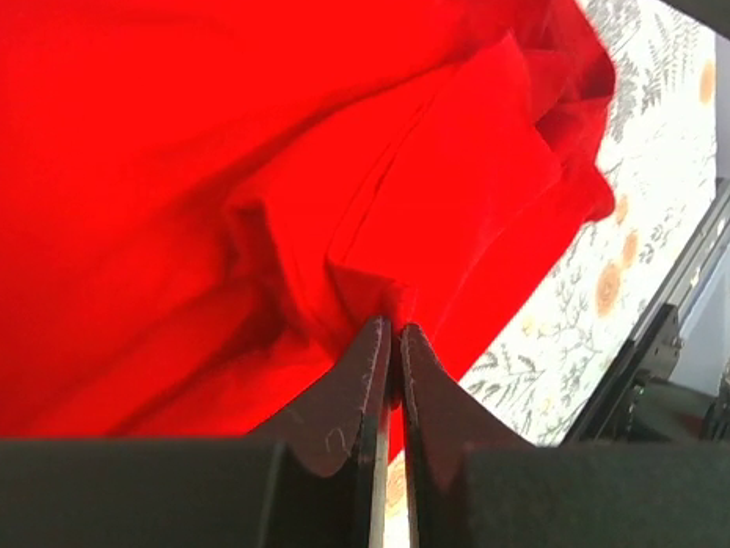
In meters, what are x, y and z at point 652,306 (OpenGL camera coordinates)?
(0.236, -0.027, -0.493)

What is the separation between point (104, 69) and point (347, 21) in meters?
0.08

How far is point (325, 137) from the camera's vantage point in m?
0.19

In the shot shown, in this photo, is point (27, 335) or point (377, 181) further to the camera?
point (377, 181)

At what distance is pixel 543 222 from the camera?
1.007ft

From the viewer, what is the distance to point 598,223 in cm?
38.7

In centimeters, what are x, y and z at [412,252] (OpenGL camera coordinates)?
(1.4, 0.6, -17.9)

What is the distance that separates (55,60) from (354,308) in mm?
90

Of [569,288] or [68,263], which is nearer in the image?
[68,263]

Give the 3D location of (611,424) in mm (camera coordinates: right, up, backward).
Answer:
(184, -112, -451)

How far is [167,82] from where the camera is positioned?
160 millimetres

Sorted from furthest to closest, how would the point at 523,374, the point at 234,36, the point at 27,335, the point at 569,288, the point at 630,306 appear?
the point at 630,306, the point at 569,288, the point at 523,374, the point at 234,36, the point at 27,335

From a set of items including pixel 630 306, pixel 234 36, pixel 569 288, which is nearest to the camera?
pixel 234 36

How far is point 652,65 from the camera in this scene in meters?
0.40

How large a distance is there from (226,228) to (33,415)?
6.8 cm

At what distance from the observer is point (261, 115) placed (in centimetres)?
18.2

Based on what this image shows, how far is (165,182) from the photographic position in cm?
16.7

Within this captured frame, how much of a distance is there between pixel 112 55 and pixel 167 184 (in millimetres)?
35

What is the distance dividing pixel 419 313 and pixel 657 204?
0.35 meters

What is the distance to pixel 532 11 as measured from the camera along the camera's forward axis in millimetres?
260

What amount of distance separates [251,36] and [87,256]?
75mm

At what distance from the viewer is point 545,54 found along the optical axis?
0.27m

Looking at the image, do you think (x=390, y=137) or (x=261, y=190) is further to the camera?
(x=390, y=137)
